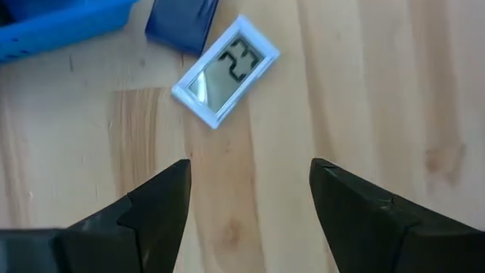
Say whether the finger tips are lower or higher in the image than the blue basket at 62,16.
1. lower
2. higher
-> 1. lower
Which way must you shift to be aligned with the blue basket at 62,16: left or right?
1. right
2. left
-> 2. left
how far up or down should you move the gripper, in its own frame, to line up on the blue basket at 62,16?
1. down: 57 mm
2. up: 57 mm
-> 2. up: 57 mm
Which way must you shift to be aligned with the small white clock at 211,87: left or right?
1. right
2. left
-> 2. left
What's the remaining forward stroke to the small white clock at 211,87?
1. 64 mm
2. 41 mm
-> 1. 64 mm
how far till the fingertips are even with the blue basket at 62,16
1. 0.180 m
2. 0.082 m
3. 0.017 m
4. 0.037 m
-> 3. 0.017 m
